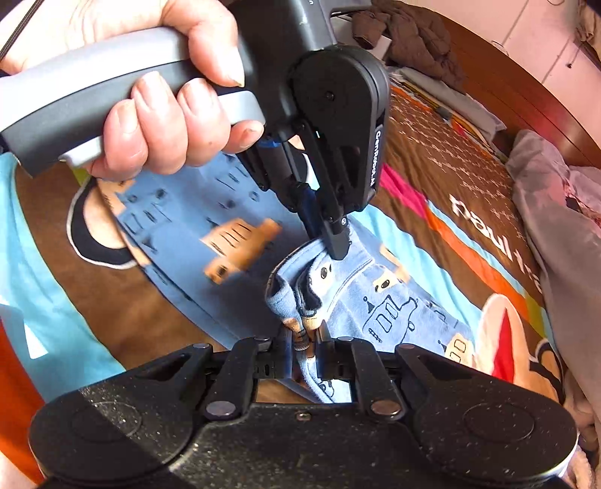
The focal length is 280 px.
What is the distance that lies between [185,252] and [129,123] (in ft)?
0.414

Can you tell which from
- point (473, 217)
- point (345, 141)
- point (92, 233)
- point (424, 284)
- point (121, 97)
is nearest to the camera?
point (121, 97)

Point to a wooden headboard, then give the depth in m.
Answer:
(506,75), 1.066 m

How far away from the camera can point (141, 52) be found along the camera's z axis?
0.075m

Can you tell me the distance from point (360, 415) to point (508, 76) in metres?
1.923

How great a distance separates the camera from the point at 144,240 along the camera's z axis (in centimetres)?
18.6

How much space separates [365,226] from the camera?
1.063 ft

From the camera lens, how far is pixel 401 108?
32.42 inches

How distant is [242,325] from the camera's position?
183 mm

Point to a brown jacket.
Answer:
(413, 34)

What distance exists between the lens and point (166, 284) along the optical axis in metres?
0.180

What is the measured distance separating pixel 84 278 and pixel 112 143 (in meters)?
0.129

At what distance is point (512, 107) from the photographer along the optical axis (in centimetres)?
114.4

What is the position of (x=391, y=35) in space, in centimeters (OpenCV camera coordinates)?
(41.0, -105.0, 96.6)

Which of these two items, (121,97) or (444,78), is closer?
(121,97)

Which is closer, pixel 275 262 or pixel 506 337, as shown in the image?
pixel 275 262

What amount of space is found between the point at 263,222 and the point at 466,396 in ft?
0.745

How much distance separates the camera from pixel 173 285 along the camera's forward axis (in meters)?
0.182

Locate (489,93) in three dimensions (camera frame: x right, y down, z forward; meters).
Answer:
(1.097, -0.977, 1.181)
